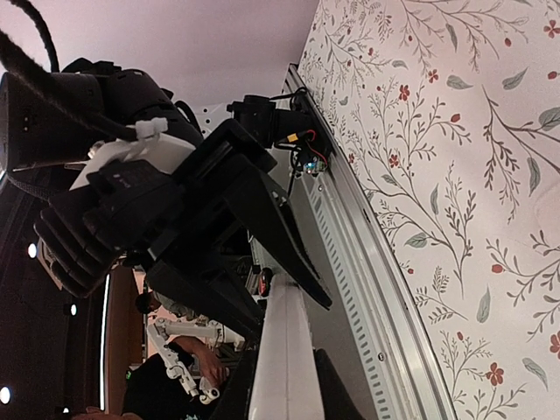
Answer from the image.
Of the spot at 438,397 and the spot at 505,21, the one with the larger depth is the spot at 438,397.
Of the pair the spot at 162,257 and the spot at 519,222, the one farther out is the spot at 519,222.
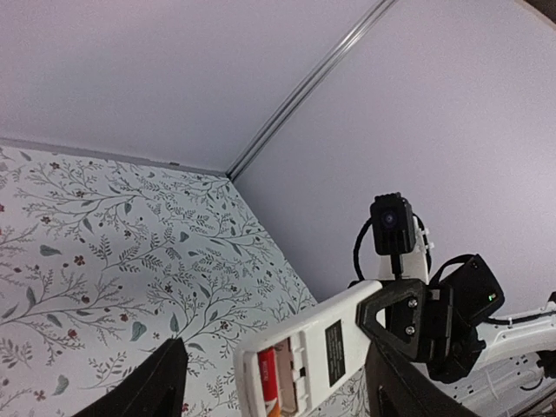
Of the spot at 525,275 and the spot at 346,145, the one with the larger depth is the spot at 346,145.
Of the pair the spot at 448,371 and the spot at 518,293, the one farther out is the spot at 518,293.
